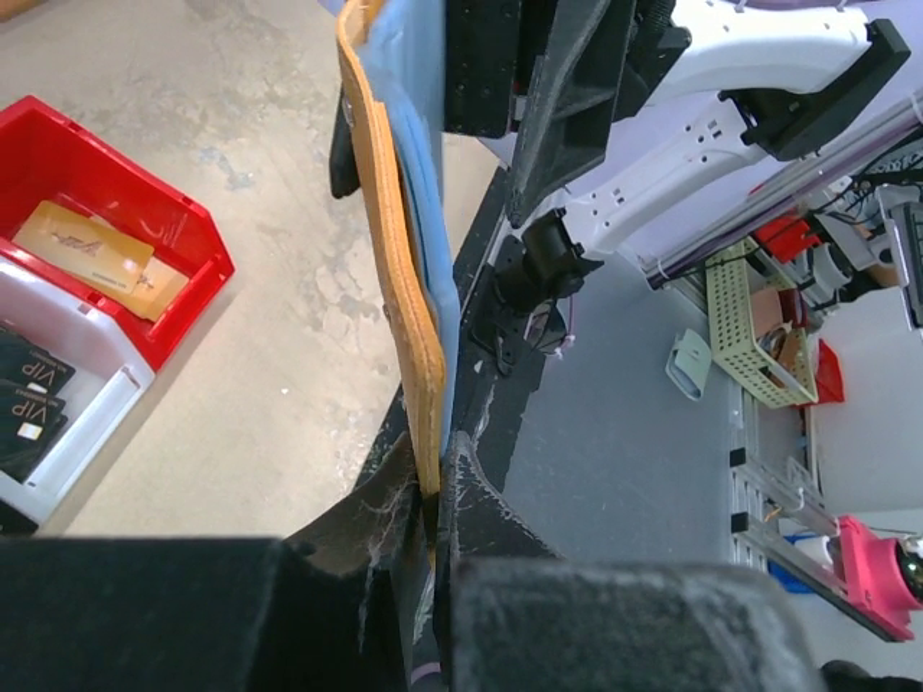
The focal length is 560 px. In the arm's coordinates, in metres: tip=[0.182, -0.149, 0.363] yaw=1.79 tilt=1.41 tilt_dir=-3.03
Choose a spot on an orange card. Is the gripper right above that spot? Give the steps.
Orange card: at (94, 258)
Going straight down, the gripper lands at: (188, 598)
Offset right in the image ≈ -0.133 m
Offset up in the image ≈ 0.243 m
Image right, in the arm's axes = (cos(yaw), sin(yaw)) = (cos(1.79), sin(1.79)) = (-0.217, 0.976)
Image up, in the arm's axes = (-sin(yaw), cos(yaw)) = (-0.976, -0.217)
Move = offset right * image right + offset up * image up = -0.133 * (-0.217, 0.976) + 0.243 * (-0.976, -0.217) = (-0.208, -0.183) m
Target = tip + move = (0.182, -0.149) + (-0.208, -0.183) = (-0.026, -0.332) m
Length of the move = sqrt((-0.208)^2 + (-0.183)^2) = 0.277 m
Lined up (within 0.02 m)? 0.277 >= 0.02, so no
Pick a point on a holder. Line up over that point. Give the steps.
Holder: at (407, 303)
Going straight down, the gripper lands at: (188, 598)
Offset right in the image ≈ -0.035 m (as if seen from straight overhead; perspective puts the point's pixel right of the landing spot)
Offset up in the image ≈ 0.002 m
Image right, in the arm's axes = (cos(yaw), sin(yaw)) = (cos(1.79), sin(1.79)) = (-0.217, 0.976)
Image up, in the arm's axes = (-sin(yaw), cos(yaw)) = (-0.976, -0.217)
Move = offset right * image right + offset up * image up = -0.035 * (-0.217, 0.976) + 0.002 * (-0.976, -0.217) = (0.006, -0.035) m
Target = tip + move = (0.182, -0.149) + (0.006, -0.035) = (0.188, -0.184) m
Length of the move = sqrt(0.006^2 + (-0.035)^2) = 0.036 m
Lined up already (within 0.02 m)? 0.036 >= 0.02, so no
